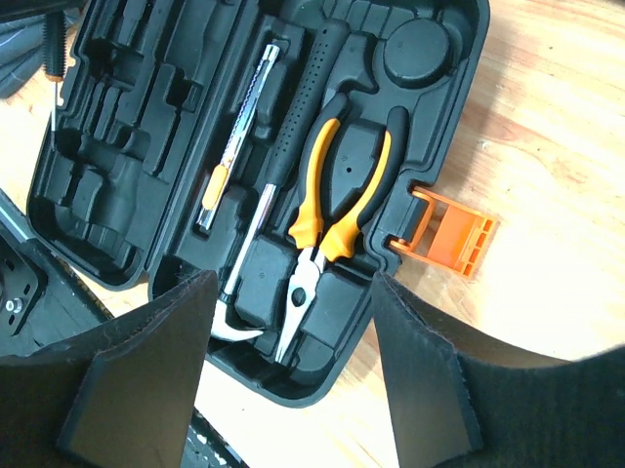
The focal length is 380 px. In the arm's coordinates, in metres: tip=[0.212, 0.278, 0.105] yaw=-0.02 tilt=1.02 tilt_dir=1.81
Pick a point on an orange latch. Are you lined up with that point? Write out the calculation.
Orange latch: pixel (449, 229)
Going straight down, the gripper lands at: (342, 277)
Gap right in the image ~ 0.055 m
Gap up in the image ~ 0.026 m
Image right, in the arm's axes = (cos(yaw), sin(yaw)) = (cos(-0.02), sin(-0.02)) = (1.000, -0.020)
Image up, in the arm's axes = (-sin(yaw), cos(yaw)) = (0.020, 1.000)
Move = gap right * image right + gap up * image up = 0.055 * (1.000, -0.020) + 0.026 * (0.020, 1.000) = (0.056, 0.025) m
New position = tip + move = (0.212, 0.278) + (0.056, 0.025) = (0.268, 0.303) m
Distance to move = sqrt(0.056**2 + 0.025**2) = 0.061 m
Lined up (within 0.02 m)? 0.061 >= 0.02, so no
